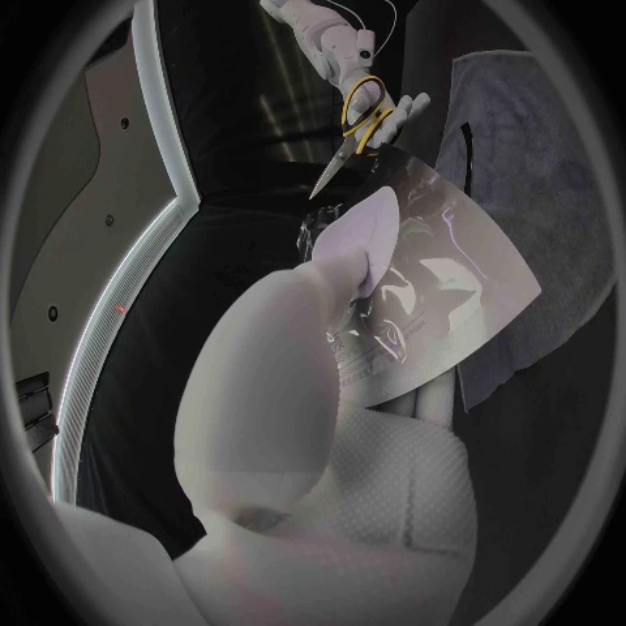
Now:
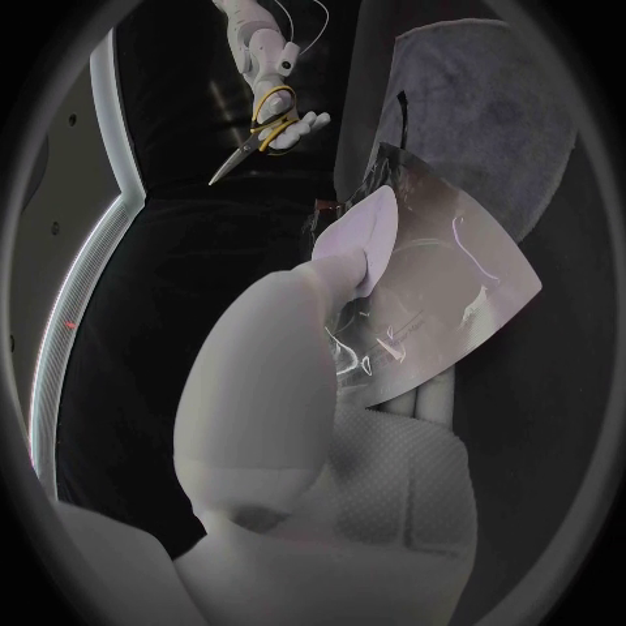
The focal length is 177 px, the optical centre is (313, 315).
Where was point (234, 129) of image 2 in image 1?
[284, 144]
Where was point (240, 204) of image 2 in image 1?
[290, 217]
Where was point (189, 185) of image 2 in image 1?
[240, 195]
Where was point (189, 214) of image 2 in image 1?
[240, 223]
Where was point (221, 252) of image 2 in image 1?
[270, 263]
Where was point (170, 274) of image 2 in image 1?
[219, 279]
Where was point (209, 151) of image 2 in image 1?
[260, 164]
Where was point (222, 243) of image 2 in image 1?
[272, 254]
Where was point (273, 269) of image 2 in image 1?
hidden
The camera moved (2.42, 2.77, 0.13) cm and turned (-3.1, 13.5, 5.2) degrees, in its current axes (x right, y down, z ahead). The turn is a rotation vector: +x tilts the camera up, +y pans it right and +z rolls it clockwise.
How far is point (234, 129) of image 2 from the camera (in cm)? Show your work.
In image 1: (284, 144)
Lens distortion: too large to triangulate
Depth ≈ 85.8 cm
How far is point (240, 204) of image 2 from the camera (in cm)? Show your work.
In image 1: (290, 217)
Lens distortion: too large to triangulate
Depth ≈ 109.2 cm
